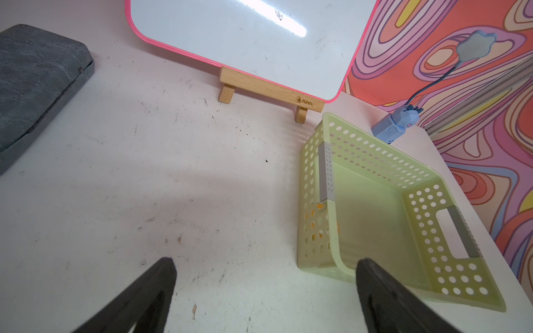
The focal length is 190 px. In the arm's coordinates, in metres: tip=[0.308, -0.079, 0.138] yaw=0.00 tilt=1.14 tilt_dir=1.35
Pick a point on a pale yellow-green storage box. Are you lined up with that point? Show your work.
Pale yellow-green storage box: pixel (372, 197)
Where the gripper would land if lowered vertically: (214, 287)
Gap right in the image ≈ 0.288 m
Gap up in the image ≈ 0.150 m
Image right, in the arm's axes = (cos(yaw), sin(yaw)) = (cos(0.00), sin(0.00)) = (1.000, 0.000)
Image up, in the arm's axes = (-sin(yaw), cos(yaw)) = (0.000, 1.000)
Move = gap right × image right + gap up × image up = 0.288 × (1.000, 0.000) + 0.150 × (0.000, 1.000) = (0.288, 0.150) m
Goal = tip + move = (0.308, -0.079) + (0.288, 0.150) = (0.596, 0.071) m
Distance to move = √(0.288² + 0.150²) = 0.325 m
Lined up (within 0.02 m)? 0.325 ≥ 0.02, so no
